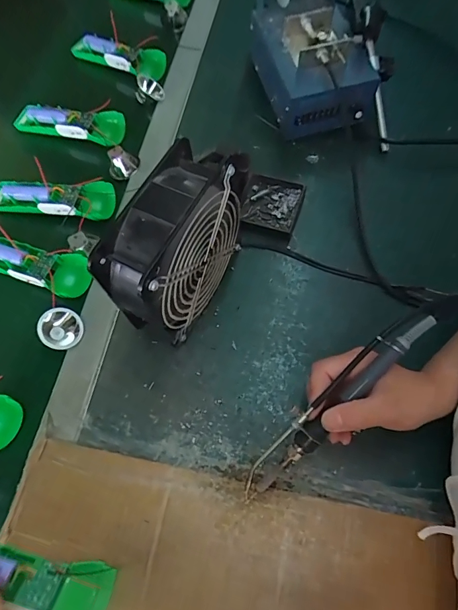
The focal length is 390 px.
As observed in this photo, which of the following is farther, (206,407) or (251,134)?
(251,134)

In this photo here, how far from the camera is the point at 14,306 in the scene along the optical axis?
524 mm

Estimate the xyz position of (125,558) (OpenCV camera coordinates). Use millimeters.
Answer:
(-86, 209, 320)

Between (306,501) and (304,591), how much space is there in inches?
2.58

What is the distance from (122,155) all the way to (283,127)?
202 mm

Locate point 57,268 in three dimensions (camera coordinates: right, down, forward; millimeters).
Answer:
(-197, -41, 443)

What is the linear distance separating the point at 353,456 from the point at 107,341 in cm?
26.9

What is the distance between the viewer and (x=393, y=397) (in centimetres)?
30.1

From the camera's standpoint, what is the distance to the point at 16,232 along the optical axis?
0.50 m

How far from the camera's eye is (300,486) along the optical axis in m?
0.35

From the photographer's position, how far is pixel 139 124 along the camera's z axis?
1.775 feet

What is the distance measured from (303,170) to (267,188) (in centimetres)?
5.5

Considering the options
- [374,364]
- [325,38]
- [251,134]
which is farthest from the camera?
[251,134]

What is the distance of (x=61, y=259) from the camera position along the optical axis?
1.446 ft

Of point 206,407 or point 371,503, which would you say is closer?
point 371,503

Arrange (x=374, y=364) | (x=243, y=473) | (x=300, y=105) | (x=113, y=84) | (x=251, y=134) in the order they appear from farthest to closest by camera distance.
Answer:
(x=113, y=84) → (x=251, y=134) → (x=300, y=105) → (x=243, y=473) → (x=374, y=364)

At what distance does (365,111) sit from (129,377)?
1.316 feet

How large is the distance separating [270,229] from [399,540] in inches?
12.60

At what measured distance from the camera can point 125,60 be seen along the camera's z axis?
51.1cm

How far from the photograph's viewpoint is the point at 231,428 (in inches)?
14.76

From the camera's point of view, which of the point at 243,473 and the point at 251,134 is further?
the point at 251,134

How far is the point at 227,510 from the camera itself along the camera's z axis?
339 mm

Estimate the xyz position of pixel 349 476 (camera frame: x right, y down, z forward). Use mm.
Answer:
(108, 153, 347)
